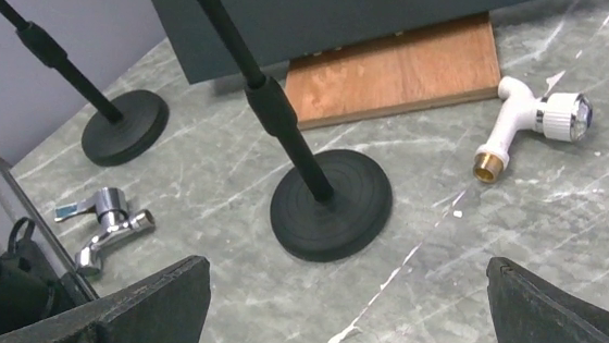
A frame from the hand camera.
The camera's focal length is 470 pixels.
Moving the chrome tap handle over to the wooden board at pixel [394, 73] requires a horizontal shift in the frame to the right.
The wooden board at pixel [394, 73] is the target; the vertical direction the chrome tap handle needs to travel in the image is up.
